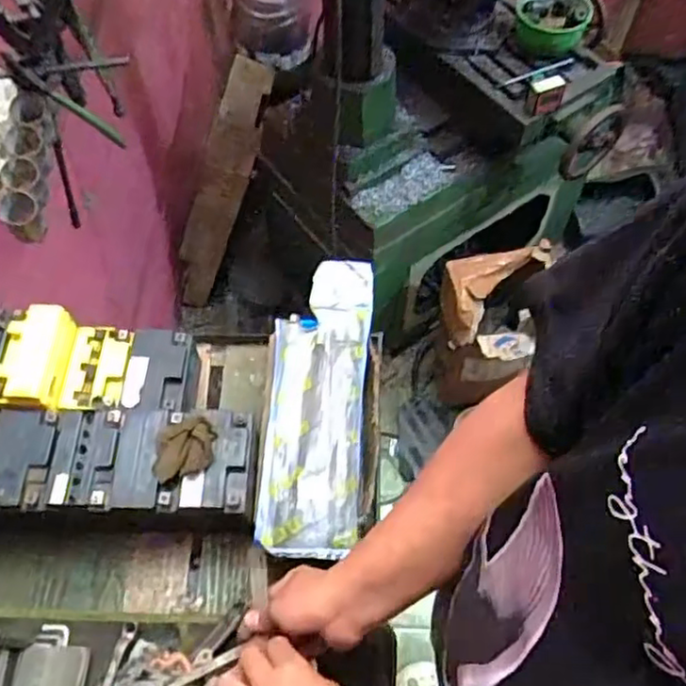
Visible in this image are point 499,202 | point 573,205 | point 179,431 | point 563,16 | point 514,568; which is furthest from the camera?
point 573,205

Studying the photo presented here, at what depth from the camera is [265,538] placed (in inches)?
27.32

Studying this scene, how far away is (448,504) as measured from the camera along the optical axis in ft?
1.74

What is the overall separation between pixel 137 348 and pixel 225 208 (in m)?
0.76

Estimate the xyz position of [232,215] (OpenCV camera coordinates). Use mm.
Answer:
(-255, -294, 1513)

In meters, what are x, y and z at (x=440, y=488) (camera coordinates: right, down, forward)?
(0.078, 0.117, 0.530)

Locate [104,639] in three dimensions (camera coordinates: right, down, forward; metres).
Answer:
(-0.248, 0.308, 0.690)

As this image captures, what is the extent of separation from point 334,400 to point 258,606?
240 millimetres

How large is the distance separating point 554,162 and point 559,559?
1.10 meters

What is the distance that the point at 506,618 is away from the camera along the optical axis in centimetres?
41.4

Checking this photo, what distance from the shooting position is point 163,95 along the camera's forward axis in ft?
6.14

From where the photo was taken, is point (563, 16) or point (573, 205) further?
point (573, 205)

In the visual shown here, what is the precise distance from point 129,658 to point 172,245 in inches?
39.89

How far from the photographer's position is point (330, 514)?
0.70 m

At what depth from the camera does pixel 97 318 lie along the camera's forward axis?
5.063 feet

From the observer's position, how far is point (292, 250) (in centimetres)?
153.9

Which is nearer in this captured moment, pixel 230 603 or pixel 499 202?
pixel 230 603

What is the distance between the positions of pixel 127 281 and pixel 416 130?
2.438ft

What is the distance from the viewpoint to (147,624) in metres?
0.70

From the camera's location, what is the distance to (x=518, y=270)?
4.173ft

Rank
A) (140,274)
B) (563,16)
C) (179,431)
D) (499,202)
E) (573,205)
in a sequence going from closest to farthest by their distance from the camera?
1. (179,431)
2. (563,16)
3. (499,202)
4. (140,274)
5. (573,205)

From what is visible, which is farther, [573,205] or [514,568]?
[573,205]

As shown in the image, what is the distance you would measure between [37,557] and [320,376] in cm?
37.5
